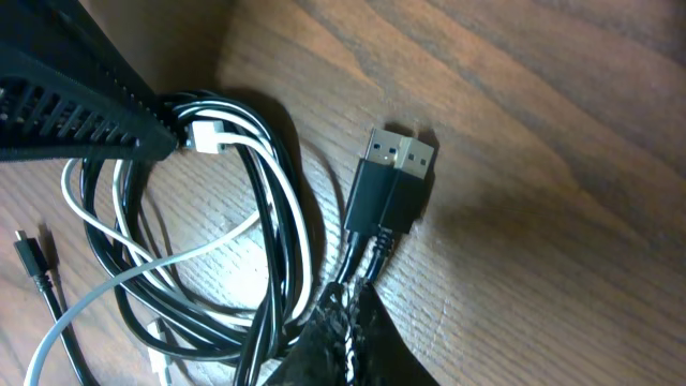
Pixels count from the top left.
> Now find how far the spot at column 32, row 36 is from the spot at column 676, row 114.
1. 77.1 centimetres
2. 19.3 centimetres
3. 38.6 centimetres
2.
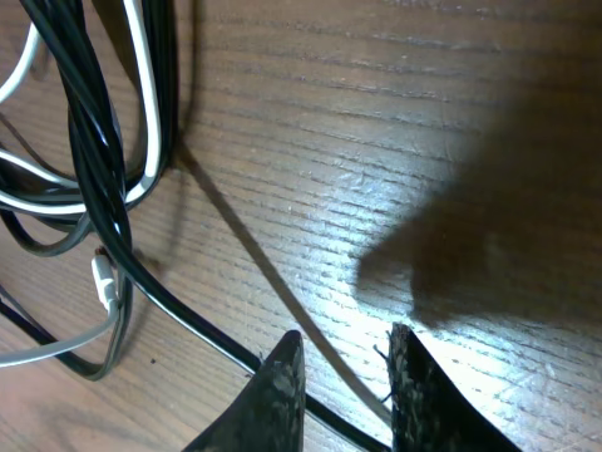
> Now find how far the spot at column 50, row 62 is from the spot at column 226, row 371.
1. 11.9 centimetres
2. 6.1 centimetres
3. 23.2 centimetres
1.
